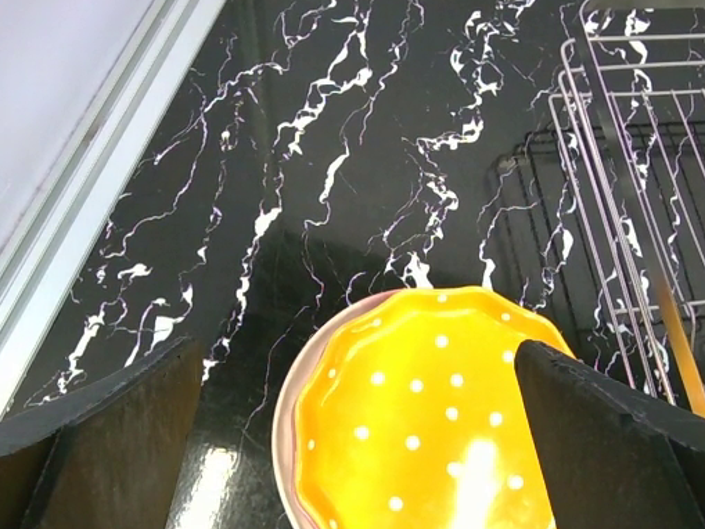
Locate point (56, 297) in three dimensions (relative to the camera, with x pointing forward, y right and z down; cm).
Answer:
(39.1, -21.2, 2.4)

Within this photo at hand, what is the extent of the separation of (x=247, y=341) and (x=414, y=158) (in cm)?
20.2

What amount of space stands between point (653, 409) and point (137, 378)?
0.324 ft

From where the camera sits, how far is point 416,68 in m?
0.487

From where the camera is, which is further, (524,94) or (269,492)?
(524,94)

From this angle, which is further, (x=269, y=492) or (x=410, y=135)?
(x=410, y=135)

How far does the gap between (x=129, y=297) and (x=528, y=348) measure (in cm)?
32.5

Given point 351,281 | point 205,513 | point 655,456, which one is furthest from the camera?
point 351,281

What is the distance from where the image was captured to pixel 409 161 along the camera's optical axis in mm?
451

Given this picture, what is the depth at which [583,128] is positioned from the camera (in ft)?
1.554

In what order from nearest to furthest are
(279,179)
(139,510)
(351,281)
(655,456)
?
(655,456) → (139,510) → (351,281) → (279,179)

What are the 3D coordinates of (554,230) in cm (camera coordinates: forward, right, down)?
(43.7, 16.5, -2.8)

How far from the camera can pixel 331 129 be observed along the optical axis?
1.497 ft

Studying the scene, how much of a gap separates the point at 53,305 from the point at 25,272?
0.046m

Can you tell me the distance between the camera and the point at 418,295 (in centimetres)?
35.3

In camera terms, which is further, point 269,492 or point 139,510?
point 269,492

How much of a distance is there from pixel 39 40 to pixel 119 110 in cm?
7.5

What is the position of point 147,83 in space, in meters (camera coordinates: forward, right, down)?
(0.472, -0.175, -0.155)

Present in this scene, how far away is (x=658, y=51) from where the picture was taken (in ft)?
1.699

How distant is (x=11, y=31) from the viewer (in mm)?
388

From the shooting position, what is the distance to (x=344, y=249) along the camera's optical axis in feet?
1.368

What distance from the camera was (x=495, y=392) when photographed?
34.2 cm

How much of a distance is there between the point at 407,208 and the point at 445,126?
0.287ft
